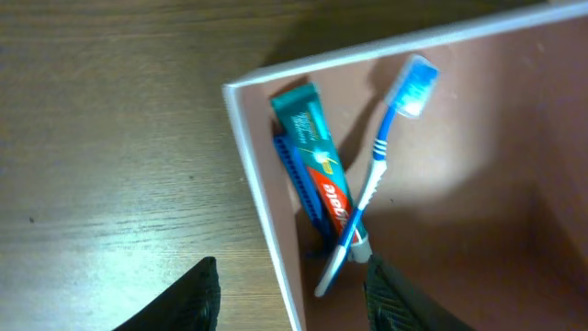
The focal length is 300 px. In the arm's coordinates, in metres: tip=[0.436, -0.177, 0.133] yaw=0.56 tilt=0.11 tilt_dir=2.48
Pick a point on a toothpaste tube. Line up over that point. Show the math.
Toothpaste tube: pixel (297, 105)
Going straight down, the gripper lands at: (300, 151)
Offset right in the image ≈ -0.003 m
Offset up in the image ≈ 0.033 m
Image right, in the arm's axes = (cos(yaw), sin(yaw)) = (cos(0.56), sin(0.56)) = (0.847, 0.531)
Image up, in the arm's axes = (-sin(yaw), cos(yaw)) = (-0.531, 0.847)
Move = offset right · image right + offset up · image up = -0.003 · (0.847, 0.531) + 0.033 · (-0.531, 0.847) = (-0.020, 0.026) m
New position = tip + move = (0.436, -0.177) + (-0.020, 0.026) = (0.416, -0.151) m
Distance to move = √((-0.020)² + 0.026²) = 0.033 m
Lined up before the move (within 0.02 m)? 0.033 ≥ 0.02, so no
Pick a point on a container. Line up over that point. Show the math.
Container: pixel (476, 217)
Going straight down, the gripper lands at: (300, 151)
Offset right in the image ≈ 0.145 m
Offset up in the image ≈ -0.057 m
Image right, in the arm's axes = (cos(yaw), sin(yaw)) = (cos(0.56), sin(0.56)) = (0.847, 0.531)
Image up, in the arm's axes = (-sin(yaw), cos(yaw)) = (-0.531, 0.847)
Move = offset right · image right + offset up · image up = 0.145 · (0.847, 0.531) + (-0.057) · (-0.531, 0.847) = (0.153, 0.029) m
New position = tip + move = (0.436, -0.177) + (0.153, 0.029) = (0.589, -0.148) m
Distance to move = √(0.153² + 0.029²) = 0.156 m
Lined up before the move (within 0.02 m)? 0.156 ≥ 0.02, so no
